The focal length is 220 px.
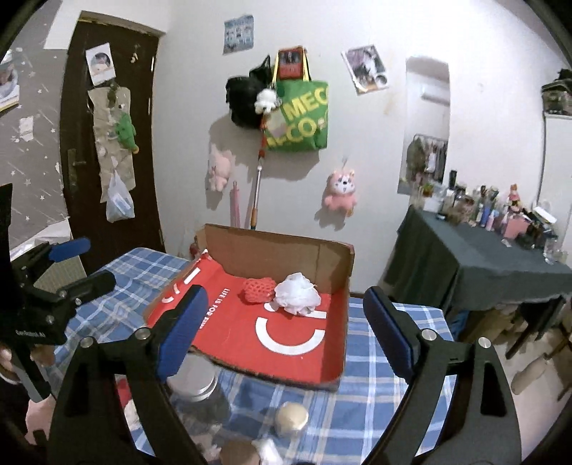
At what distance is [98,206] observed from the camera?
1.04 meters

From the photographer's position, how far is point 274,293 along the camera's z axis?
47.2cm

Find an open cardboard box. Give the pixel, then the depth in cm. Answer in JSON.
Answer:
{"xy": [279, 252], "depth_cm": 50.3}

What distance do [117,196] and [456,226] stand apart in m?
1.95

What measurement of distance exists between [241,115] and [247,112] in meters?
0.04

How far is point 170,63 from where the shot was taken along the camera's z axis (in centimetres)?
114.8

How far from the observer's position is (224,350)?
1.133 feet

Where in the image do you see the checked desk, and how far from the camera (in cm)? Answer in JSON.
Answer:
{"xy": [375, 361], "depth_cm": 32.7}

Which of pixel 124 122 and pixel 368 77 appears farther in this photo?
pixel 124 122

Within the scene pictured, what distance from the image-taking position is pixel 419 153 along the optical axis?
3.435 feet

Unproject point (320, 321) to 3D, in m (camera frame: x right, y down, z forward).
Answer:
(0.076, 0.196, 0.431)

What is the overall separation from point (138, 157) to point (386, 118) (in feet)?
5.54

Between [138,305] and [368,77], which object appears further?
[368,77]

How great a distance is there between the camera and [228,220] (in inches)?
60.11

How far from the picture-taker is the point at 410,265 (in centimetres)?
102.3

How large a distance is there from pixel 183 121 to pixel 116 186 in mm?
644

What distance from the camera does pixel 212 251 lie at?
55.1 centimetres

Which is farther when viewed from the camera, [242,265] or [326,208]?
[326,208]

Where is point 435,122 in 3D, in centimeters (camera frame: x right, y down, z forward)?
(87.5, -60.8, 94.6)

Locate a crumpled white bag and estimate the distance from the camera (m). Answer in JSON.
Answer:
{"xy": [297, 289], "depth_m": 0.434}

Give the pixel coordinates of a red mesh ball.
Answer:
(258, 289)
